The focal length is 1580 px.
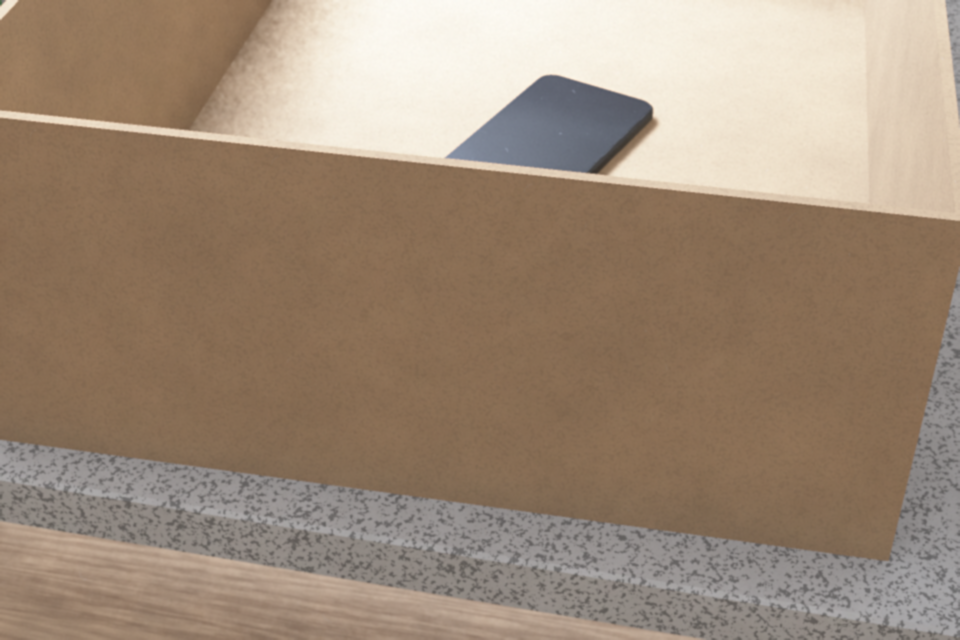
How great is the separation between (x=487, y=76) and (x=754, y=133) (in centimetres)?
16.9

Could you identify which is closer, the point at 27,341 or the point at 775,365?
the point at 775,365

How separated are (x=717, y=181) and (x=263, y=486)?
0.34 m

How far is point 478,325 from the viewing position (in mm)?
624

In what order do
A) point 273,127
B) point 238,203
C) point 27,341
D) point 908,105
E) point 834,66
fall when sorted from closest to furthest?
point 238,203
point 27,341
point 908,105
point 273,127
point 834,66

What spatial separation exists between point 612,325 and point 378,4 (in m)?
0.51

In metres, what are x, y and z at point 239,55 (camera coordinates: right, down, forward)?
(-0.151, -0.167, 0.997)

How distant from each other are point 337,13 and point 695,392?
51.2 cm

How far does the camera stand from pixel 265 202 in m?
0.61

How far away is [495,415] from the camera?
2.134ft

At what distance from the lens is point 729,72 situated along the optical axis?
0.99 metres

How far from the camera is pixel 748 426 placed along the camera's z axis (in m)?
0.63

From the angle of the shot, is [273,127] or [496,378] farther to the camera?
[273,127]

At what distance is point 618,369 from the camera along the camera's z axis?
2.049 feet

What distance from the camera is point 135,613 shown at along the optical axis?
1612mm

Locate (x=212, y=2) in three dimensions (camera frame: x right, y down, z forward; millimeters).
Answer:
(-158, -188, 938)

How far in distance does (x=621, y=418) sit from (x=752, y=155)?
31.7 centimetres

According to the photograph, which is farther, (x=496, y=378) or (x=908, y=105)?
(x=908, y=105)

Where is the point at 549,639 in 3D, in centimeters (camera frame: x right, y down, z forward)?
(7.0, 32.1, 159.2)

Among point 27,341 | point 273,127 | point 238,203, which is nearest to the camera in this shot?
point 238,203

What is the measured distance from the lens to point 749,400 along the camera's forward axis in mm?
622

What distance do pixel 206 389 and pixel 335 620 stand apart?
3.206 ft

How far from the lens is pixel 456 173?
0.58 m
